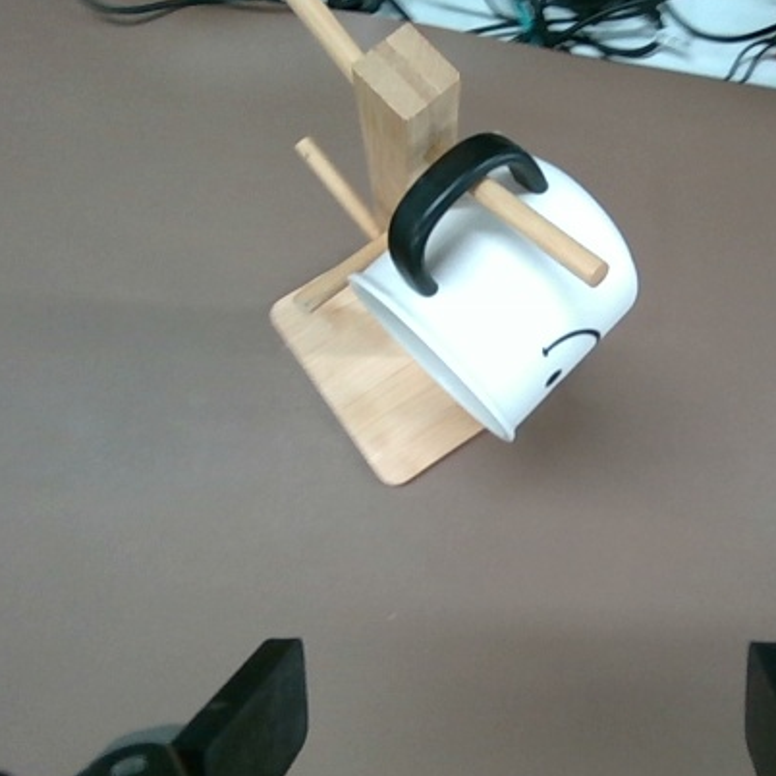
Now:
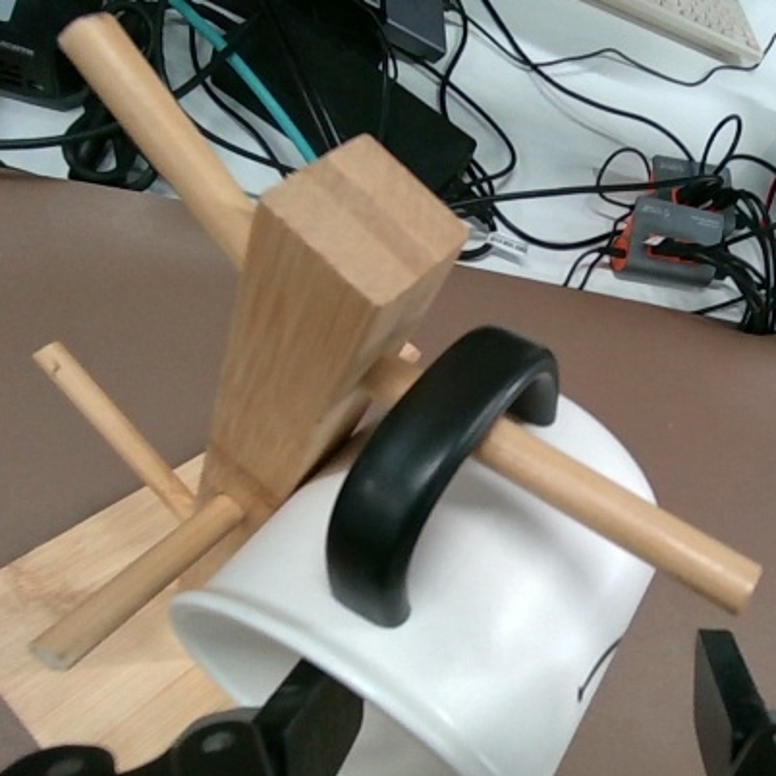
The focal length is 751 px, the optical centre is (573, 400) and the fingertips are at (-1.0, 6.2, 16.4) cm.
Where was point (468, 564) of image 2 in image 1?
[480, 266]
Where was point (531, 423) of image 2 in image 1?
[530, 191]
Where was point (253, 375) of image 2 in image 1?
[377, 156]
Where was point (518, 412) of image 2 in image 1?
[523, 184]
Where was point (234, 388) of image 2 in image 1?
[373, 164]
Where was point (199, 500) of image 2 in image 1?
[379, 232]
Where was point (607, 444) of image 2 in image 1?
[583, 206]
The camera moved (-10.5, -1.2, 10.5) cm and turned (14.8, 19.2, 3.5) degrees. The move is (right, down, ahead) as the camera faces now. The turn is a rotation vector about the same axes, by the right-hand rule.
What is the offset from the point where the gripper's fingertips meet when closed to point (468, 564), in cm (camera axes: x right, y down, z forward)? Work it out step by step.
Match in image 1: (480, 266)
Lens distortion: small
With the camera's turn undone = (480, 266) rotated by (-14.8, -19.2, -3.5) degrees = (201, 474)
Parallax in x = 201 - 468 = -267 px
Pixels from centre = 201 - 573 = -372 px
Depth = (focal length * move right - pixels from centre * move ahead) / parallax = (751 * (-10.5) - (-372) * 10.5) / (-267) = (-7885.5 - (-3906)) / (-267) = -3979.5 / (-267) = 14.9 cm
Right of the camera = (x - centre x) * depth / focal length = (468 - 573) * 14.9 / 751 = -2.1 cm
Down from the camera = (y - centre y) * depth / focal length = (564 - 400) * 14.9 / 751 = 3.3 cm
Offset = (right, down, depth) - fingertips = (-2.1, 3.3, 14.9) - (-1.0, 6.2, 16.4) = (-1.1, -2.9, -1.5) cm
Between the fingers? no
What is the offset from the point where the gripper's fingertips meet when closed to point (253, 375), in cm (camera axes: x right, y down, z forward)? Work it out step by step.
Match in image 1: (377, 156)
Lens distortion: small
With the camera's turn undone = (377, 156) rotated by (-14.8, -19.2, -3.5) degrees = (77, 360)
Parallax in x = 77 - 253 = -176 px
Pixels from centre = 77 - 573 = -496 px
Depth = (focal length * move right - pixels from centre * move ahead) / parallax = (751 * (-10.5) - (-496) * 10.5) / (-176) = (-7885.5 - (-5208)) / (-176) = -2677.5 / (-176) = 15.2 cm
Right of the camera = (x - centre x) * depth / focal length = (253 - 573) * 15.2 / 751 = -6.5 cm
Down from the camera = (y - centre y) * depth / focal length = (375 - 400) * 15.2 / 751 = -0.5 cm
Offset = (right, down, depth) - fingertips = (-6.5, -0.5, 15.2) - (-1.0, 6.2, 16.4) = (-5.5, -6.7, -1.2) cm
Between the fingers? no
